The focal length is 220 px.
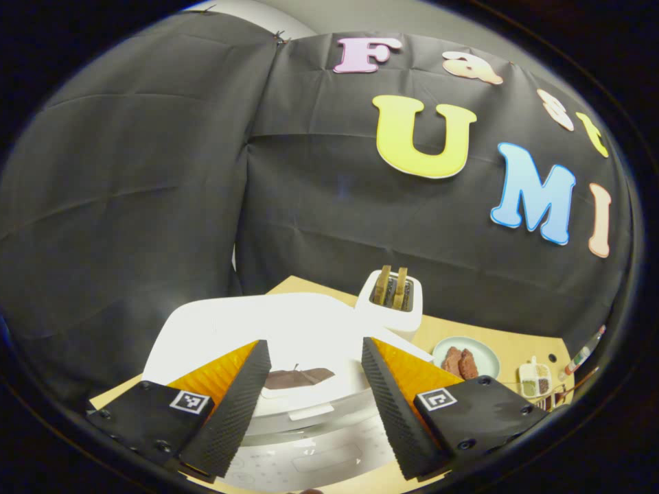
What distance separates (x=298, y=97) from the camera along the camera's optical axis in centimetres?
67.7

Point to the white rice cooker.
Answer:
[290,329]

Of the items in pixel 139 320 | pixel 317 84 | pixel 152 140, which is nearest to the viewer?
pixel 152 140

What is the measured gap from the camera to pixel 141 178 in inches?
18.50

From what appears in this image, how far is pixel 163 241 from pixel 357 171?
72.7 cm

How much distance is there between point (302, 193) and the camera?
0.765 m

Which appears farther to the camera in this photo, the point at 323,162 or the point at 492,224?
the point at 323,162

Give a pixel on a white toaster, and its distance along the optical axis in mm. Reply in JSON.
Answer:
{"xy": [389, 302], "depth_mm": 442}

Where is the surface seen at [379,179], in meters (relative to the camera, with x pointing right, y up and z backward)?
(0.165, 0.249, -0.672)

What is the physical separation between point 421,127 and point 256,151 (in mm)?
637

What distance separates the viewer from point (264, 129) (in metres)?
0.746

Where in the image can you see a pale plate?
(487,362)

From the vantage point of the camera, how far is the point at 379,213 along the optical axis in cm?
70.0

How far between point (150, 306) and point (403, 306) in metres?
0.856

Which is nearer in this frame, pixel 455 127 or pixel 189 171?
pixel 455 127

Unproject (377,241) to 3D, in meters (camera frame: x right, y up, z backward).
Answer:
(0.161, 0.022, -0.723)

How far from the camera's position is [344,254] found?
2.530ft

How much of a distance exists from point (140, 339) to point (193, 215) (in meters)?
0.626

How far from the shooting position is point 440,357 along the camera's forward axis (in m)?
0.445

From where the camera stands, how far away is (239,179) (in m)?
0.805
